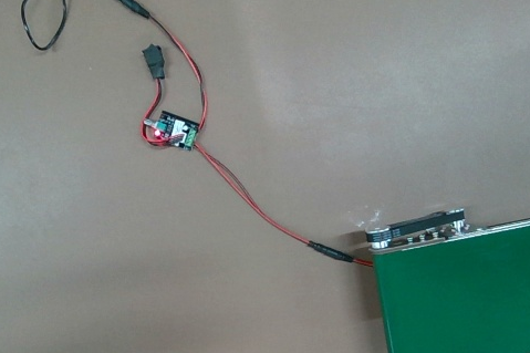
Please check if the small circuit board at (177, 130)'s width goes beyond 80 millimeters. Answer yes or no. no
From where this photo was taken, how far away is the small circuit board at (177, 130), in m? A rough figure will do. 0.52 meters
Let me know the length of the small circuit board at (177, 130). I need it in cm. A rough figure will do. 5 centimeters
